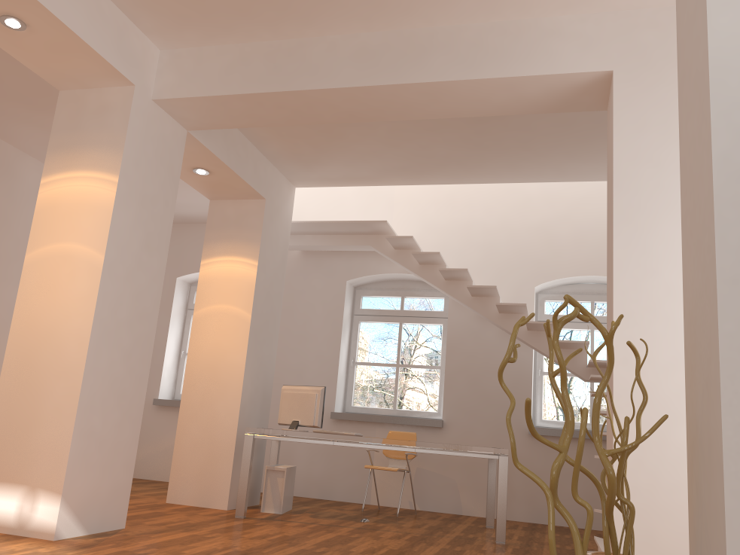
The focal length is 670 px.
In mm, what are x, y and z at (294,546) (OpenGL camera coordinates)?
(-504, -1800, -4464)

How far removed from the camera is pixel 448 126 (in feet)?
18.8

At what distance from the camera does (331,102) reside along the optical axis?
4.65 m

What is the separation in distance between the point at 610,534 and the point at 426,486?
20.7ft

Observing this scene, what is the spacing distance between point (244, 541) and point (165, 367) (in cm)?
472

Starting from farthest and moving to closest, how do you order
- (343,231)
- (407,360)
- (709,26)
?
(407,360), (343,231), (709,26)

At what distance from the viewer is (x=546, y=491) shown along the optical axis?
1.27 metres

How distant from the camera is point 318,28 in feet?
14.8

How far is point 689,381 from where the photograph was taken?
149 centimetres

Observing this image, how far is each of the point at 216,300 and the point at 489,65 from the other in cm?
365

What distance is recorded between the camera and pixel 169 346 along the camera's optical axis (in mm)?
8867

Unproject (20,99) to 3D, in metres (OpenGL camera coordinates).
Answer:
(-3.09, 1.57, -5.92)

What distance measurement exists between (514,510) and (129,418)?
14.4 ft

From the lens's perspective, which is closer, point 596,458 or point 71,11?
point 71,11

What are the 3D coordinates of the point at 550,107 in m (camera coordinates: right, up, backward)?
(1.21, 1.14, -4.47)

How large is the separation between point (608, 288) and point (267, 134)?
3513mm

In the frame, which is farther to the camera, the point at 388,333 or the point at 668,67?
the point at 388,333

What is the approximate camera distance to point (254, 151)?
21.2 feet

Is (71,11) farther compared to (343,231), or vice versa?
(343,231)

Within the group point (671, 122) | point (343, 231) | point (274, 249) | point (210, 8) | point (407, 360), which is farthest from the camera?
point (407, 360)

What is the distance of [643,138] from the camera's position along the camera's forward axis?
12.6 feet

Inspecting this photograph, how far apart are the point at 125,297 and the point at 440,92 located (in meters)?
2.54

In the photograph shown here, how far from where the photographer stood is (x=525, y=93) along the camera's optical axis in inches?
170
